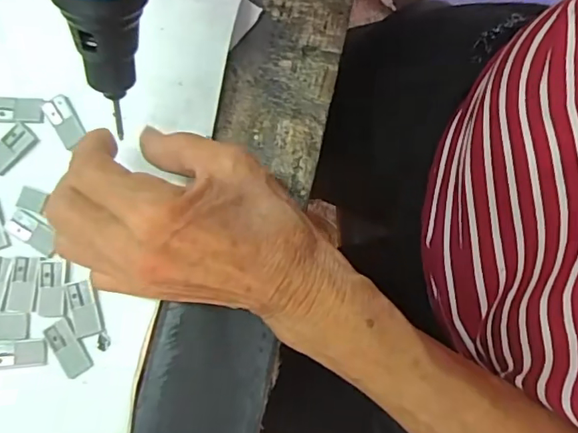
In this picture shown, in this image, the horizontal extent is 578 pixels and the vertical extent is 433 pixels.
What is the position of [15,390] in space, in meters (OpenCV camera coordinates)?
(-0.133, 0.085, 0.253)

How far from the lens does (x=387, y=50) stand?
1.354ft

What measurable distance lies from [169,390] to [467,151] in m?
0.209

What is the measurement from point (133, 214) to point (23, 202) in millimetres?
114

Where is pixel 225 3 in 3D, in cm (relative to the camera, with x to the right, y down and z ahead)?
(-3.5, -11.7, 28.5)

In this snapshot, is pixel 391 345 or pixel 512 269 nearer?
pixel 391 345

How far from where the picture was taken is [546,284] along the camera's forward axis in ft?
0.778

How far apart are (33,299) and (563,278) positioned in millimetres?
251

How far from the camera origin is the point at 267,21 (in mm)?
291

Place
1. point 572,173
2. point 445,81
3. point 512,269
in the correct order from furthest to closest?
point 445,81 → point 512,269 → point 572,173

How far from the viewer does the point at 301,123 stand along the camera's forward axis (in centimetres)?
28.0

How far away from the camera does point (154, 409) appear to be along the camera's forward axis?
0.241 metres

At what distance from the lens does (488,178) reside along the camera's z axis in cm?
28.3

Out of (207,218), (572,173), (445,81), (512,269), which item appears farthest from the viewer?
(445,81)

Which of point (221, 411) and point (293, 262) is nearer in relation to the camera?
point (293, 262)

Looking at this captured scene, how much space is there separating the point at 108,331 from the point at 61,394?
0.120ft

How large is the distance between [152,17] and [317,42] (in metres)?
0.091

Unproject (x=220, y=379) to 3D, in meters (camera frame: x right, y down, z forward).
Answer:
(-0.032, 0.077, 0.244)

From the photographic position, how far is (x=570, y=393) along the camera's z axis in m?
0.215

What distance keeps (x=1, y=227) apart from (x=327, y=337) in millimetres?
175

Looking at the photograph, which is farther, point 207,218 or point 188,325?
point 188,325

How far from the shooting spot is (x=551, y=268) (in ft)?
0.770

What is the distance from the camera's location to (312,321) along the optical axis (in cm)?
22.0
